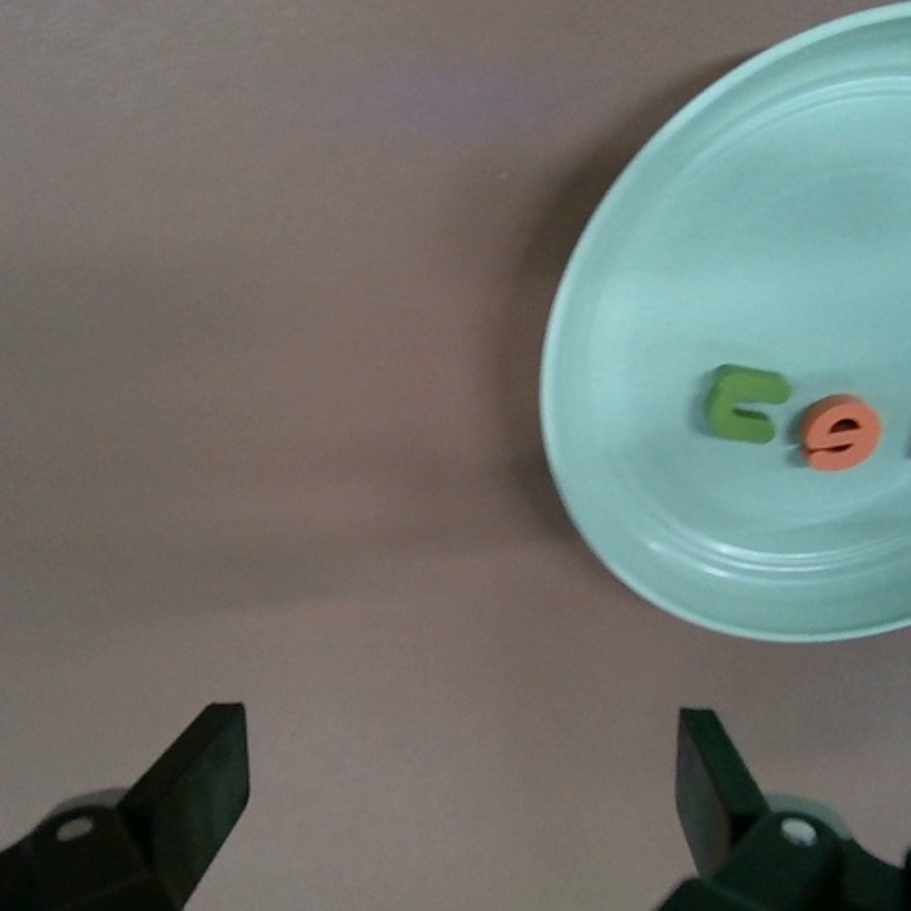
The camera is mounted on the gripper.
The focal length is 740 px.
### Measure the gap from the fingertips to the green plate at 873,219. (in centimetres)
18.5

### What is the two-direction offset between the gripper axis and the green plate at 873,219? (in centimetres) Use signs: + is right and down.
[11.8, -12.4]

